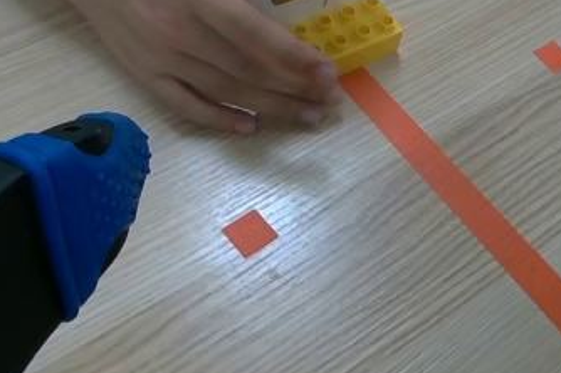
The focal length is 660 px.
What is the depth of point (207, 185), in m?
0.336
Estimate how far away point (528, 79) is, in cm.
39.2
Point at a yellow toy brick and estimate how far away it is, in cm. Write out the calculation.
Location: (358, 34)
Edge pixels: (339, 9), (362, 66)
Span in the image = sqrt((362 - 339)**2 + (66 - 9)**2) = 61 px
Real span ~ 3.5 cm
Distance from the camera = focal length * real span / span in the image = 660 * 3.5 / 61 = 37.9 cm
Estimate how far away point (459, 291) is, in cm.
31.1
